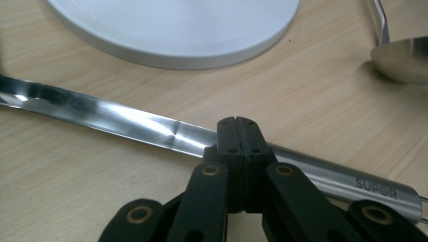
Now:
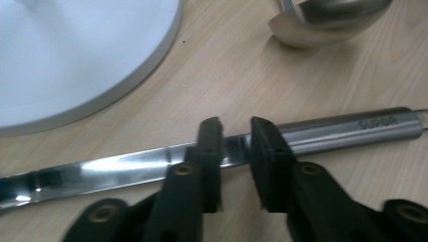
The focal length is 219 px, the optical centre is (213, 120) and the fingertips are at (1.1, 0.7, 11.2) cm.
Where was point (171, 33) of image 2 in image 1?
[283, 30]
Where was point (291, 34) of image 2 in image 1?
[395, 63]
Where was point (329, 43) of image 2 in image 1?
[419, 83]
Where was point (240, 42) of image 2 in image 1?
[337, 58]
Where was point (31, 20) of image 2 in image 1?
out of view
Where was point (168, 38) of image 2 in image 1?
[279, 33]
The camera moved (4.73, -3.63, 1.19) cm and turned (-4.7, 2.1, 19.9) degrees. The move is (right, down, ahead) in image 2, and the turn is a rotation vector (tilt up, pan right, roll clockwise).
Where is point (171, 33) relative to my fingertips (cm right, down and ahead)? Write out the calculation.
Same point in image 1: (283, 30)
Lens distortion: small
Without the rotation = (283, 30) rotated by (4.7, -2.1, -19.9) degrees = (238, -9)
Parallax in x = 238 − 171 = 67 px
Pixels from centre = 238 − 213 = 25 px
Depth = (focal length × move right − pixels from centre × move ahead) ÷ parallax = (219 × 4.73 − 25 × 1.19) ÷ 67 = (1035.87 − 29.75) ÷ 67 = 1006.12 ÷ 67 = 15.0 cm
Right of the camera = (x − centre x) × depth ÷ focal length = (171 − 213) × 15.0 ÷ 219 = -2.9 cm
Down from the camera = (y − centre y) × depth ÷ focal length = (33 − 120) × 15.0 ÷ 219 = -6.0 cm
From the fingertips = (right, down, depth) − fingertips = (-2.9, -6.0, 15.0) − (1.1, 0.7, 11.2) = (-4.0, -6.7, 3.8) cm
Between the fingers? no
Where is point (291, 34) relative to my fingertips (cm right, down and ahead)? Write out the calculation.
Same point in image 1: (395, 63)
Lens distortion: small
Without the rotation = (395, 63) rotated by (4.7, -2.1, -19.9) degrees = (355, -13)
Parallax in x = 355 − 291 = 64 px
Pixels from centre = 355 − 213 = 142 px
Depth = (focal length × move right − pixels from centre × move ahead) ÷ parallax = (219 × 4.73 − 142 × 1.19) ÷ 64 = (1035.87 − 168.98) ÷ 64 = 866.89 ÷ 64 = 13.5 cm
Right of the camera = (x − centre x) × depth ÷ focal length = (291 − 213) × 13.5 ÷ 219 = 4.8 cm
Down from the camera = (y − centre y) × depth ÷ focal length = (34 − 120) × 13.5 ÷ 219 = -5.3 cm
From the fingertips = (right, down, depth) − fingertips = (4.8, -5.3, 13.5) − (1.1, 0.7, 11.2) = (3.7, -6.0, 2.3) cm
Between the fingers? no
